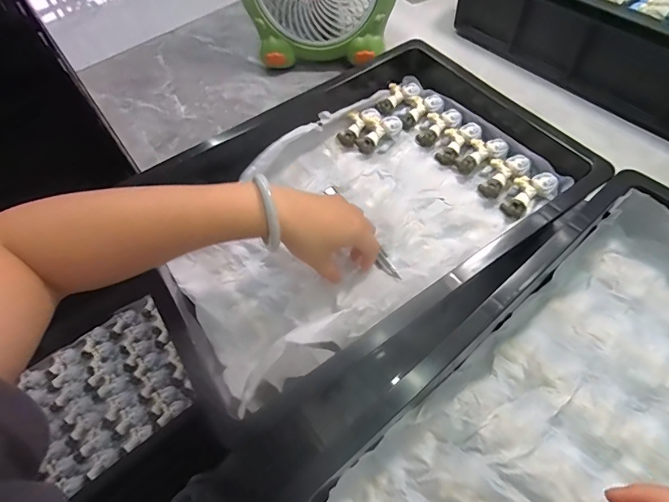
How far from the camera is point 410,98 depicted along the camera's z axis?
1.713 ft

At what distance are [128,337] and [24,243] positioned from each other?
1.806 ft

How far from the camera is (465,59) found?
63.8 cm

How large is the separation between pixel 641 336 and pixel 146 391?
2.380 ft

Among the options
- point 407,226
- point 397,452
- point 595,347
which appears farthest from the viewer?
point 407,226

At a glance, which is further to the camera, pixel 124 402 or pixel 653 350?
pixel 124 402

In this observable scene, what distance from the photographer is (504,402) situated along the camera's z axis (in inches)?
13.28

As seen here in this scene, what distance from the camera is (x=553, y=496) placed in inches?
11.75

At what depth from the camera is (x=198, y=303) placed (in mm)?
390

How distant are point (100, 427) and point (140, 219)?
1.861 feet

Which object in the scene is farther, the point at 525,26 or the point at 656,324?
the point at 525,26

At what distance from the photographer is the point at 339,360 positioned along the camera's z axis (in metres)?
0.309

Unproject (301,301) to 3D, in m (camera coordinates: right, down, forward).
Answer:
(-0.034, 0.051, 0.397)

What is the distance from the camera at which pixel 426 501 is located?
306 mm

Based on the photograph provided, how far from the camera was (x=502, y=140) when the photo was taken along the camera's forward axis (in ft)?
1.504

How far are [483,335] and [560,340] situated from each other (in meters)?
0.073

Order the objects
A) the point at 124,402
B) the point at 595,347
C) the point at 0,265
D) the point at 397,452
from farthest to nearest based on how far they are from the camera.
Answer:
the point at 124,402
the point at 595,347
the point at 397,452
the point at 0,265

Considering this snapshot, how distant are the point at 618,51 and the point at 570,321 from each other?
1.271ft

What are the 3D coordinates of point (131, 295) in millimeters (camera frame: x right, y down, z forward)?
(-389, 85, 743)

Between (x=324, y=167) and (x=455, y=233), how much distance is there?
18.1 centimetres

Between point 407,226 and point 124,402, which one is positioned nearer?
point 407,226

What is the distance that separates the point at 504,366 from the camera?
13.89 inches

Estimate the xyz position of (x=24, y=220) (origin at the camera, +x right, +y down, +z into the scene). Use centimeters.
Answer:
(-21.6, -2.1, 27.0)
